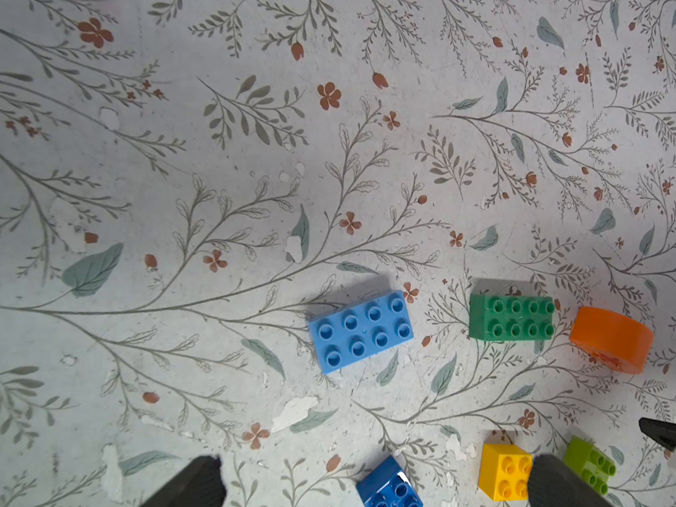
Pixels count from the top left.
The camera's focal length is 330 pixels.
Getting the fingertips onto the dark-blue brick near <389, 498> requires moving 0.3 centimetres to the right, 13.0 centimetres down and 7.5 centimetres forward.
